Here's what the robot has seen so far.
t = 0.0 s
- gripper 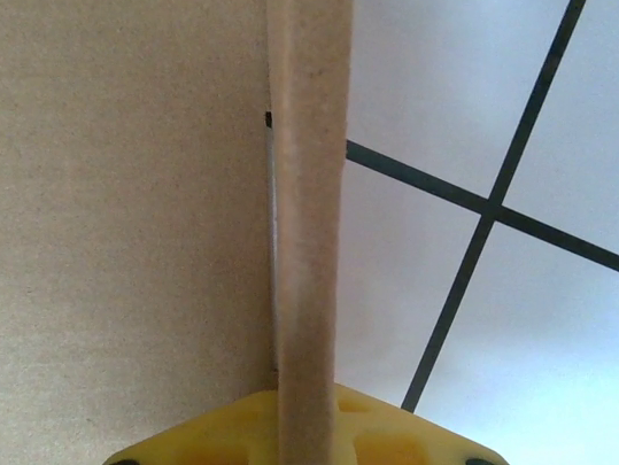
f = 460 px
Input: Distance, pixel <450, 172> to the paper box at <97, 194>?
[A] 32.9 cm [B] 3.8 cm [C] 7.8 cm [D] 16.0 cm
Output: C
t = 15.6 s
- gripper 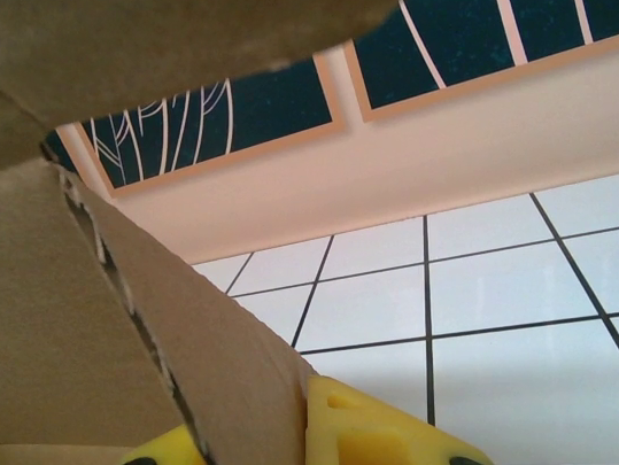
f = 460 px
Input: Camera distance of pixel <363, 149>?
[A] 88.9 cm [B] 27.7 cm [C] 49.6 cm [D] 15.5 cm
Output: C
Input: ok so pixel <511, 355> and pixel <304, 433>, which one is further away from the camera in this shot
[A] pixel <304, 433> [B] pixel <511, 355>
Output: B
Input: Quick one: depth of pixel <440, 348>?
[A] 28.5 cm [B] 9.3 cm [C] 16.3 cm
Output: A
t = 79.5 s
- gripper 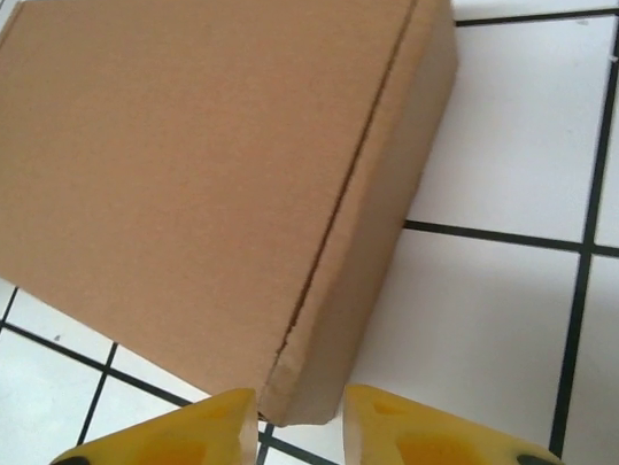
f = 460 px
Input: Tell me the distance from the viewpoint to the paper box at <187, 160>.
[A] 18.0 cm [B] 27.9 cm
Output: A
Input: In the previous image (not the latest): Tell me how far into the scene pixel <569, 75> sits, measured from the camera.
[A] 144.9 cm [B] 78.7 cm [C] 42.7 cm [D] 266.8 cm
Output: C
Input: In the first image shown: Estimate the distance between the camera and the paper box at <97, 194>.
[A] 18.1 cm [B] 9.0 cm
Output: B
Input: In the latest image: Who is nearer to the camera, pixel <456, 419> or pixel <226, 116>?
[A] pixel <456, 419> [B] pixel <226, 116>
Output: A
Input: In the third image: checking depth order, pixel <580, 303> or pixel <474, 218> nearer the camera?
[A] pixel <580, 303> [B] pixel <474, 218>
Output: A
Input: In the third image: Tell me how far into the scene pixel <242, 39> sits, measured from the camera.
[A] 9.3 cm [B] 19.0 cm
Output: B
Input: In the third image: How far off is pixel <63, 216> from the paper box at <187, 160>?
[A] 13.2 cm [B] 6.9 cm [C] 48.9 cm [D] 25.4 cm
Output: B
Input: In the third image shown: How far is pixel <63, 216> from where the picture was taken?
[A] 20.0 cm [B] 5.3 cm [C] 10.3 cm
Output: A
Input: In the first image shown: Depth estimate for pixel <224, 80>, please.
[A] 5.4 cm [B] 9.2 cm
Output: B
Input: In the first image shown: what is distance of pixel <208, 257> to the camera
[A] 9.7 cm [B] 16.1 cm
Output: A
